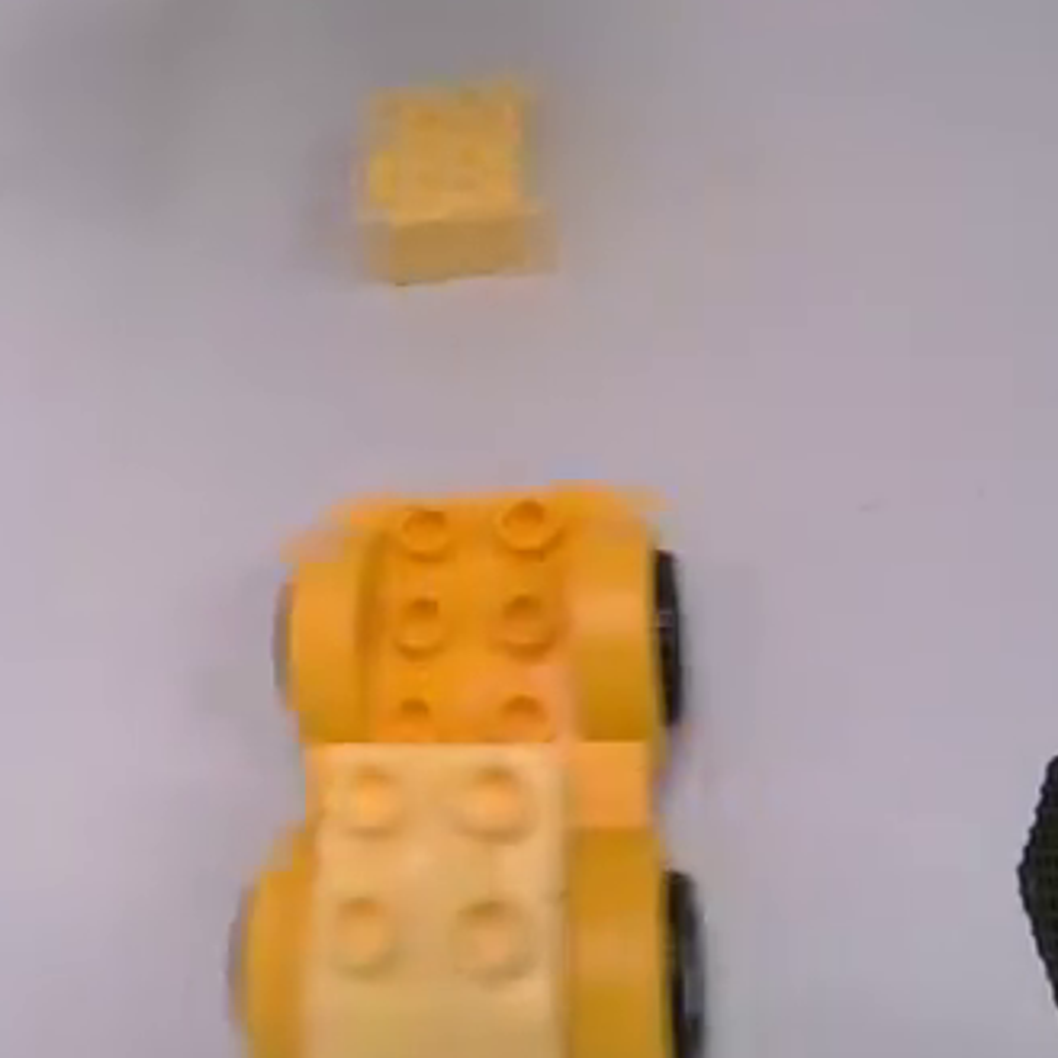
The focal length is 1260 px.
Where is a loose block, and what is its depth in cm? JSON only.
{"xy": [455, 184], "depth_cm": 24.8}
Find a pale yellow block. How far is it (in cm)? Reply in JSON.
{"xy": [432, 953], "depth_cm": 15.1}
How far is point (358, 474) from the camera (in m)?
0.24
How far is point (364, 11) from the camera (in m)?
0.32
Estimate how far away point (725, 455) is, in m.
0.22
